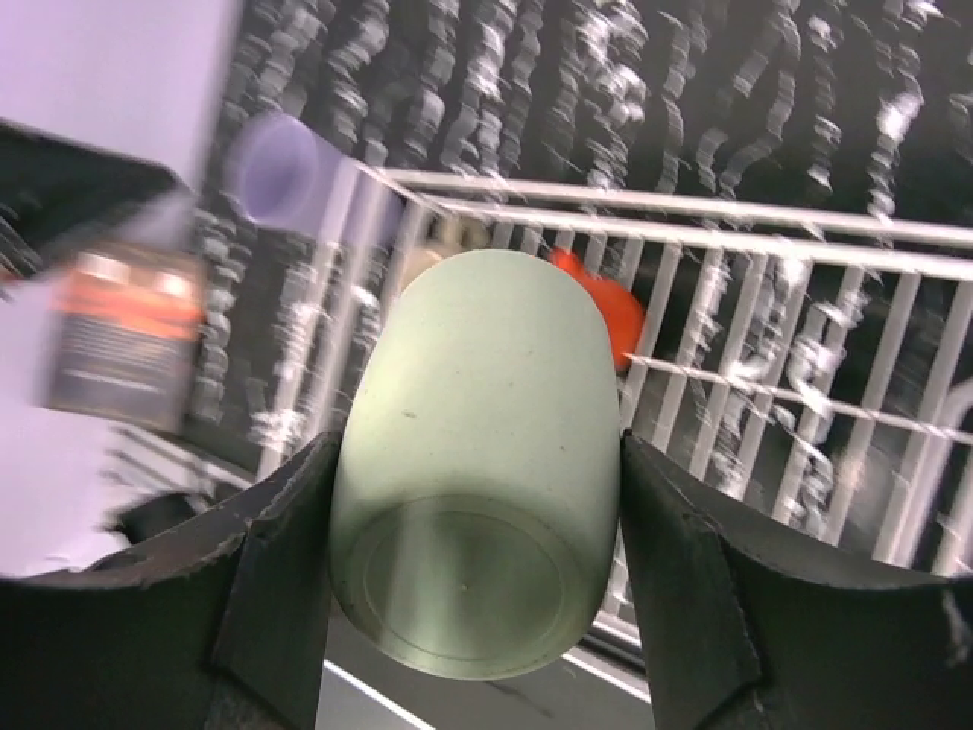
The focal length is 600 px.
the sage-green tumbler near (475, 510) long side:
106 millimetres
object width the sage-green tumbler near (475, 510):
57 millimetres
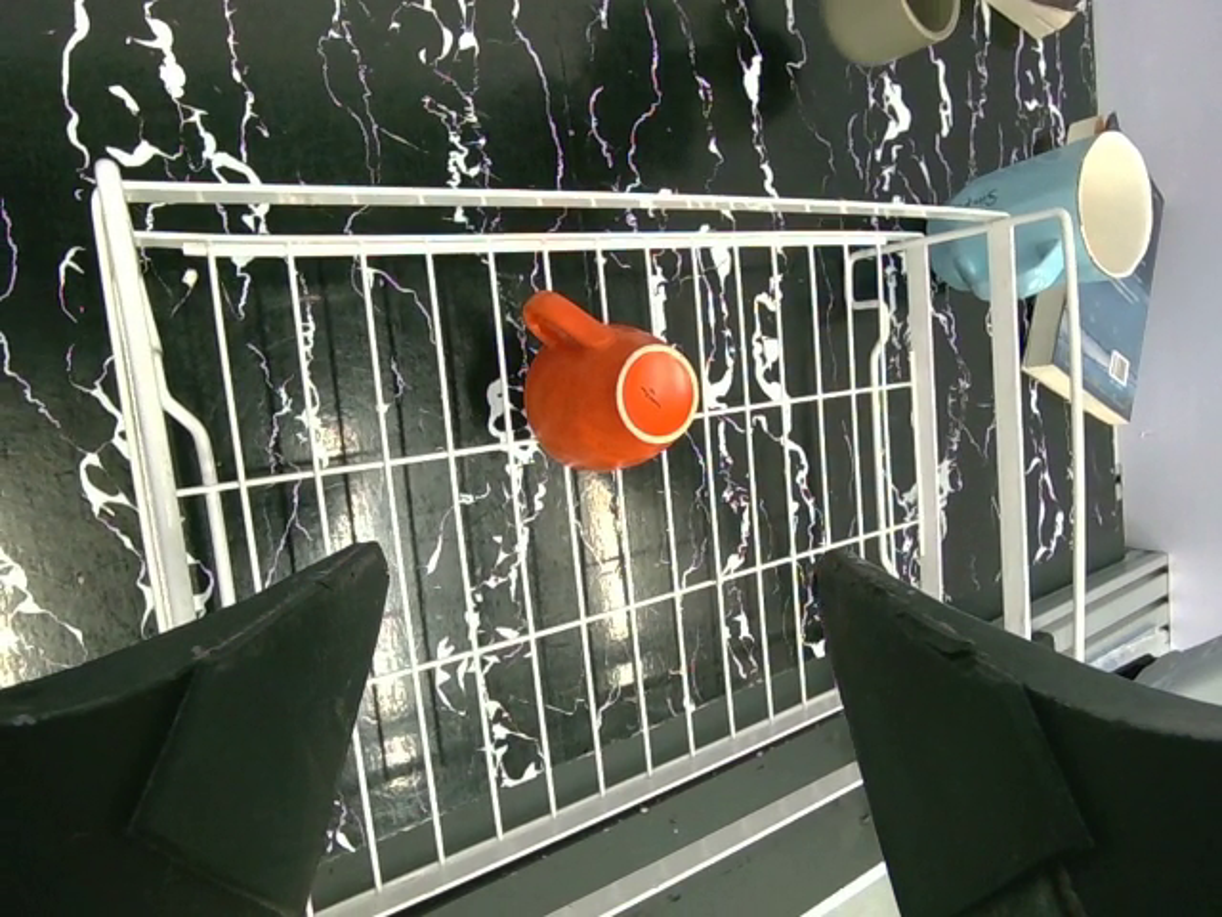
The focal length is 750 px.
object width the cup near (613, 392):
71 millimetres
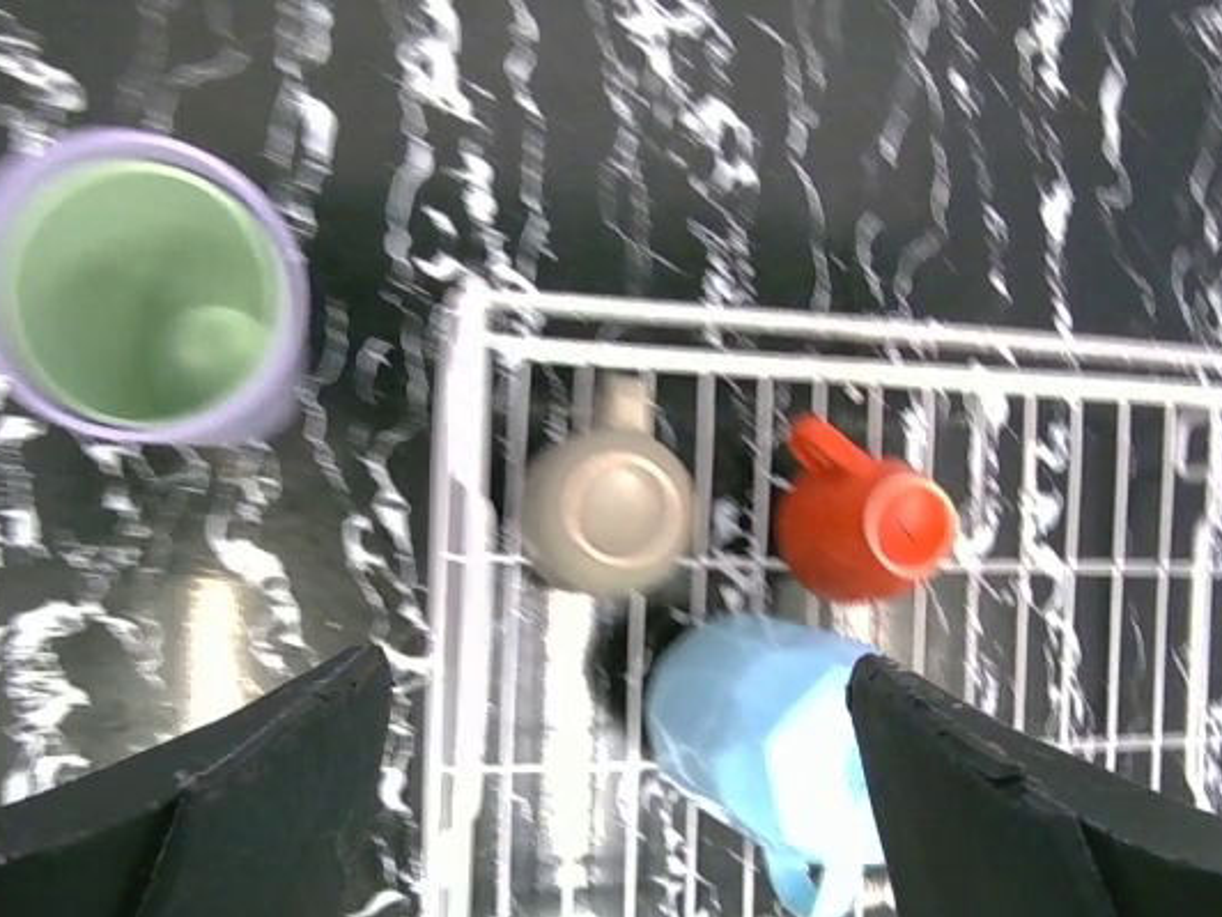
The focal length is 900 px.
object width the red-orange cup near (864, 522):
67 millimetres
